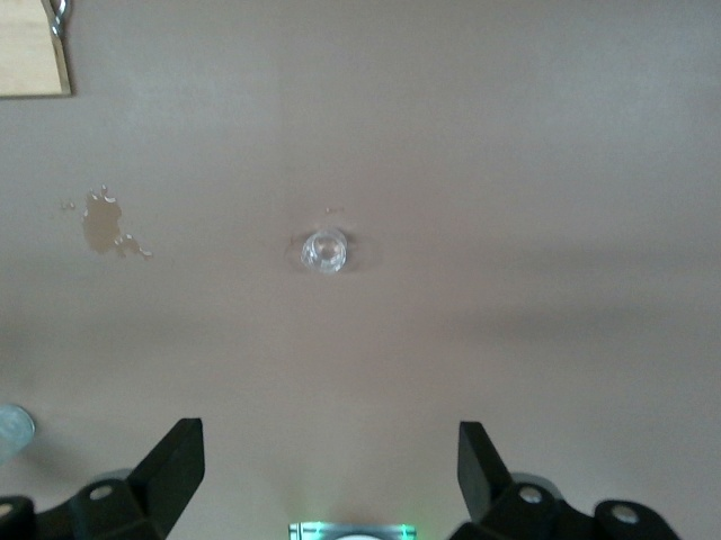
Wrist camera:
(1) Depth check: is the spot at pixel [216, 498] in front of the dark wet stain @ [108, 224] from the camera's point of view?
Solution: nope
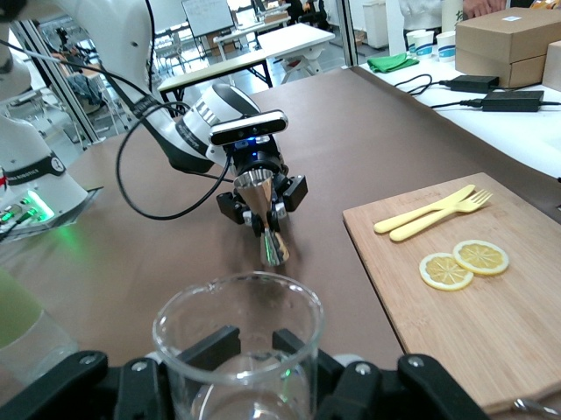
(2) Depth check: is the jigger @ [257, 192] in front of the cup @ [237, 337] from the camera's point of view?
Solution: nope
